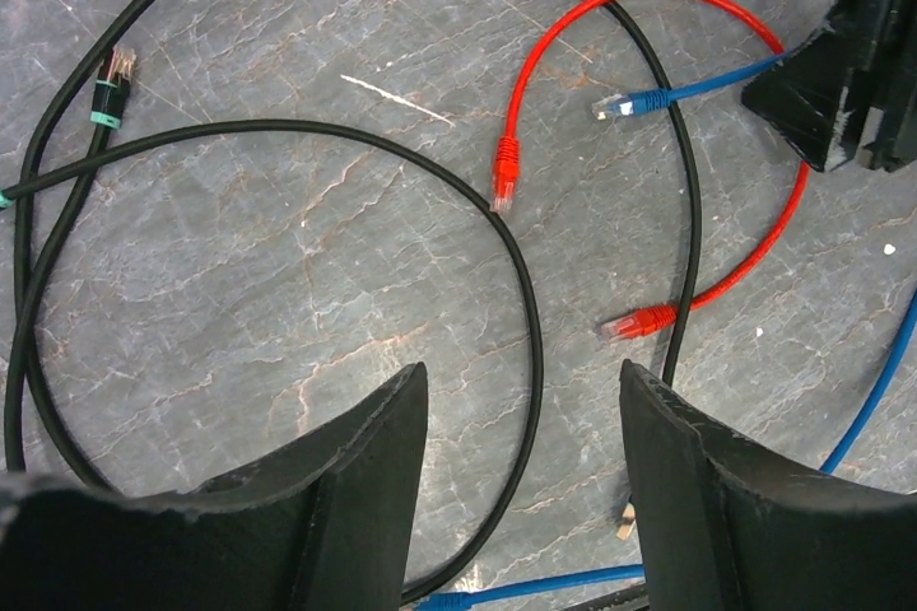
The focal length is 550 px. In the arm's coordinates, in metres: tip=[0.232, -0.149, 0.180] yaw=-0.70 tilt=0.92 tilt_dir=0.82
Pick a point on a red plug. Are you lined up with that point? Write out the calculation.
Red plug: pixel (506, 162)
Where the gripper would land, going straight down: (508, 351)
Gap right in the image ≈ -0.002 m
Gap up in the image ≈ 0.107 m
Image right, in the arm's axes = (cos(yaw), sin(yaw)) = (cos(-0.70), sin(-0.70)) = (0.765, -0.644)
Image up, in the arm's axes = (-sin(yaw), cos(yaw)) = (0.644, 0.765)
Move = gap right × image right + gap up × image up = -0.002 × (0.765, -0.644) + 0.107 × (0.644, 0.765) = (0.067, 0.083) m
Goal = tip + move = (0.232, -0.149) + (0.067, 0.083) = (0.299, -0.066) m
Length of the move = √(0.067² + 0.083²) = 0.107 m
Lined up (within 0.02 m)? 0.107 ≥ 0.02, so no
